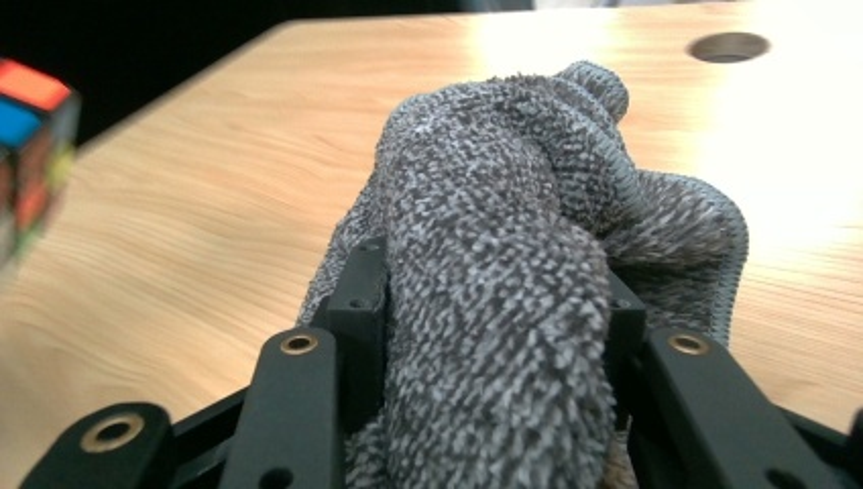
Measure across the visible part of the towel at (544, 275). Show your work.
True span: about 10.9 cm
Edge pixels: (316, 275), (739, 275)
Span in pixels = 739 - 316 = 423 px
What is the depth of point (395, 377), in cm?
6.9
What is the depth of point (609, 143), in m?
0.097
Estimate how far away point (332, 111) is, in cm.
38.9
